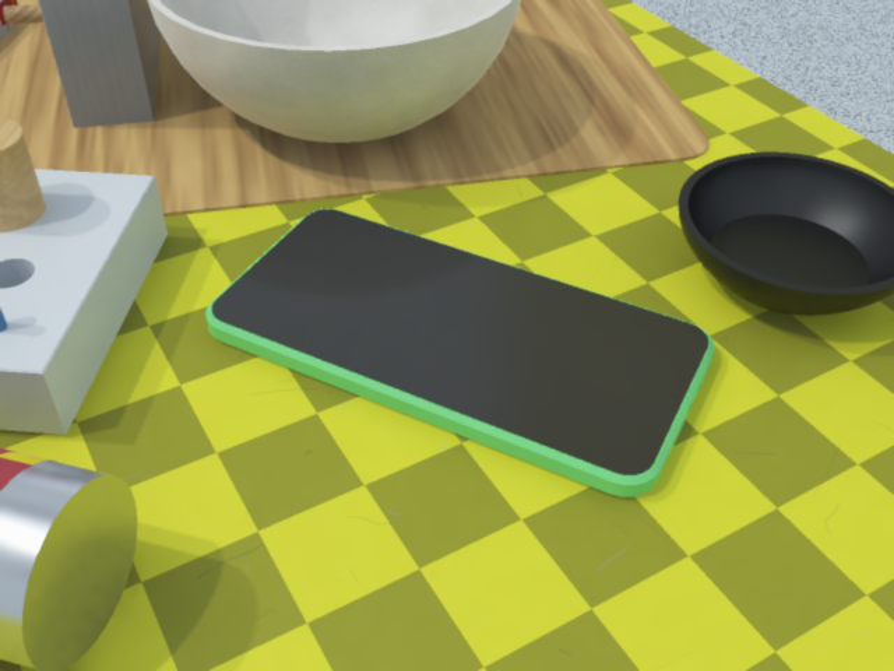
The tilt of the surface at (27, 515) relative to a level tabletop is 7 degrees.
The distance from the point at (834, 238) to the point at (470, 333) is 0.141 m.
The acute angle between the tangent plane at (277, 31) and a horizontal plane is 44 degrees.
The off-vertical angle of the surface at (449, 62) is 14 degrees.
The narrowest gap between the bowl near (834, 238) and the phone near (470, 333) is 0.018 m.
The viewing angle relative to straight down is 48 degrees.
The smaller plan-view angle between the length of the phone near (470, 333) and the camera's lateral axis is 27 degrees.
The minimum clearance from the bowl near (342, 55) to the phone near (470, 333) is 0.032 m.
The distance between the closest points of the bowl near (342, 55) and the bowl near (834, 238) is 0.088 m.
